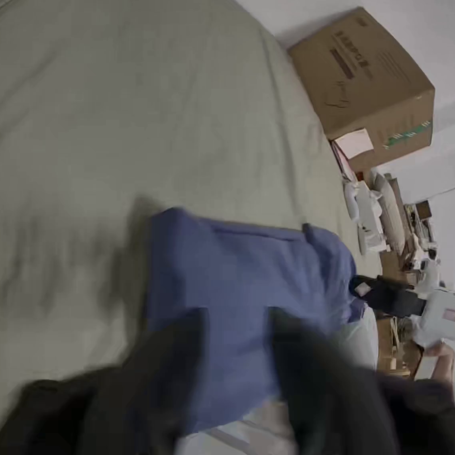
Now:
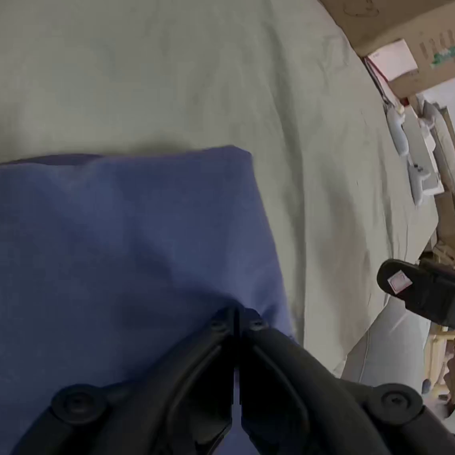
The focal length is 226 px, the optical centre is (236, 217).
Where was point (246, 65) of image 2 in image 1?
[275, 160]
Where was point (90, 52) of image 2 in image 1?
[216, 137]
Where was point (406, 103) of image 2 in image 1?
[361, 177]
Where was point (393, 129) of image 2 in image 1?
[348, 199]
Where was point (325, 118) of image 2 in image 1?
[309, 194]
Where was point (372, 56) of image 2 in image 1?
[338, 140]
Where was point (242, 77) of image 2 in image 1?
[274, 168]
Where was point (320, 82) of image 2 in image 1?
[306, 169]
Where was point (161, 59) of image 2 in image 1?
[245, 153]
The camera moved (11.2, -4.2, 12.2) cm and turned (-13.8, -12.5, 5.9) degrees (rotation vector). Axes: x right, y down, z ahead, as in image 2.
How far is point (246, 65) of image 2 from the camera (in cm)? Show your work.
Match in image 1: (275, 160)
Lens distortion: too large to triangulate
Estimated depth: about 17.9 cm
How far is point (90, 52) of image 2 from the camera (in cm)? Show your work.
Match in image 1: (216, 137)
Lens distortion: too large to triangulate
Estimated depth: about 10.2 cm
